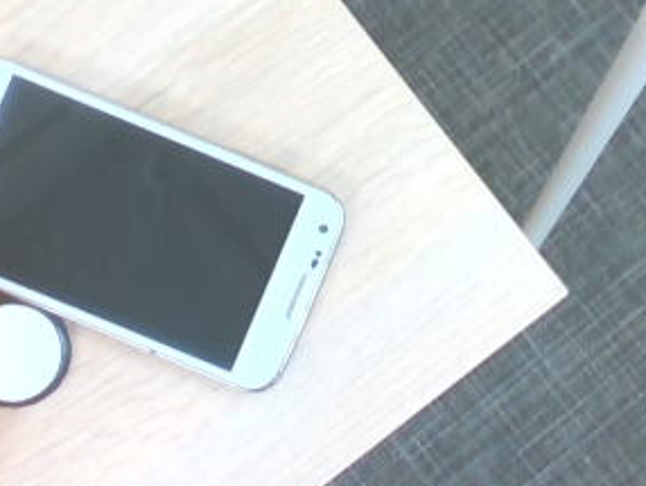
Taking depth into account, point (534,166) and point (28,351) are 0.9 m apart.
Between point (28,351) and point (534,166), the one closer to the camera is point (28,351).
Of point (522,163) and point (414,107), the more remote from the camera is point (522,163).
Of point (409,313) and point (629,21), the shallower in depth is point (409,313).
The distance between the camera and point (459,89) comes out to 1.3 m.
Point (459,89) and point (409,313) are 0.8 m apart.
